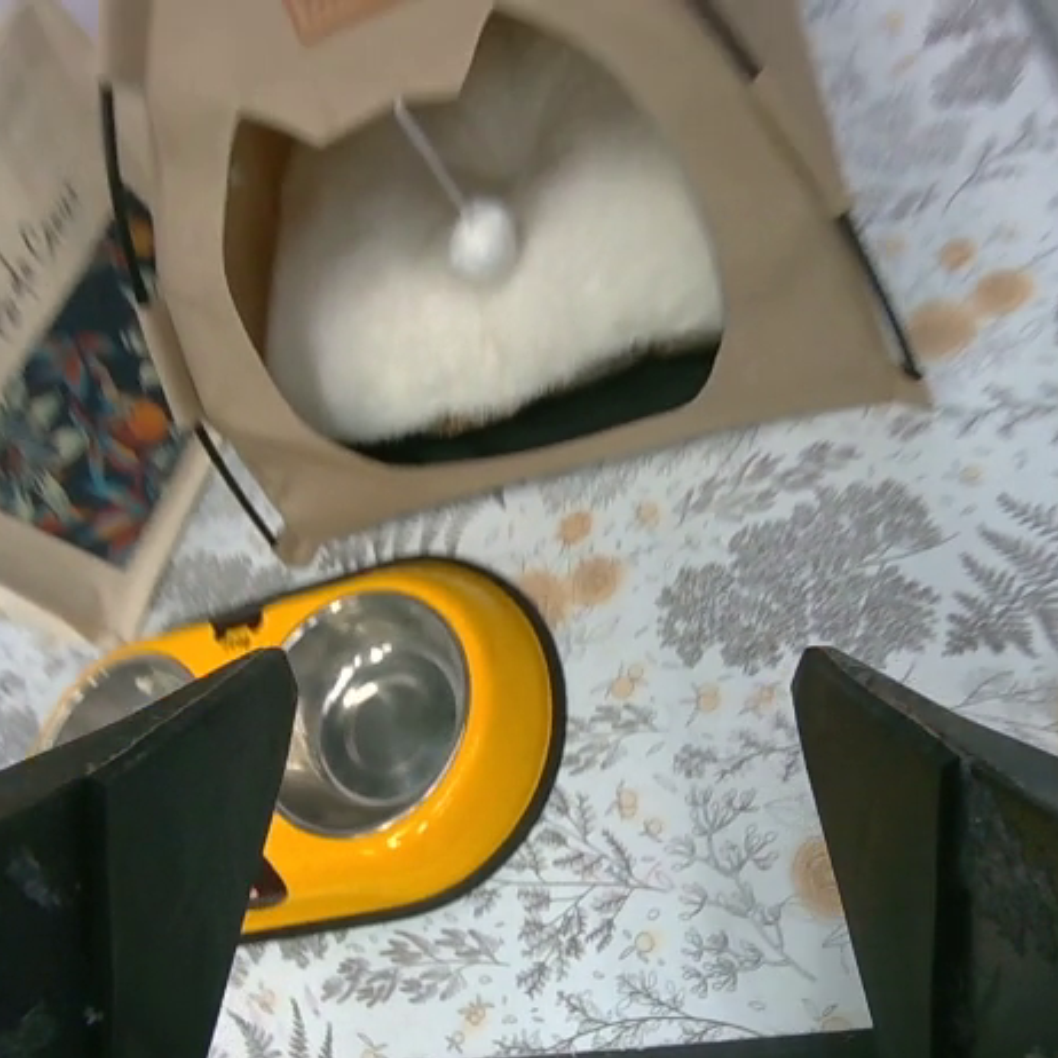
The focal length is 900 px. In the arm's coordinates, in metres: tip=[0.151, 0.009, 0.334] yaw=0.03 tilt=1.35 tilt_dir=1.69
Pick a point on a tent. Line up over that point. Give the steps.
Tent: at (495, 278)
Where the gripper would land: (816, 885)
Offset right in the picture ≈ -0.116 m
Offset up in the picture ≈ 0.315 m
Picture right, in the arm's axes = (cos(yaw), sin(yaw)) = (cos(0.03), sin(0.03)) = (1.000, 0.030)
Picture up, in the arm's axes = (-sin(yaw), cos(yaw)) = (-0.030, 1.000)
Move = offset right × picture right + offset up × picture up = -0.116 × (1.000, 0.030) + 0.315 × (-0.030, 1.000) = (-0.125, 0.312) m
New position = tip + move = (0.151, 0.009) + (-0.125, 0.312) = (0.026, 0.321) m
Length of the move = √((-0.125)² + 0.312²) = 0.336 m
Lined up to begin with (within 0.02 m)? 0.336 ≥ 0.02, so no
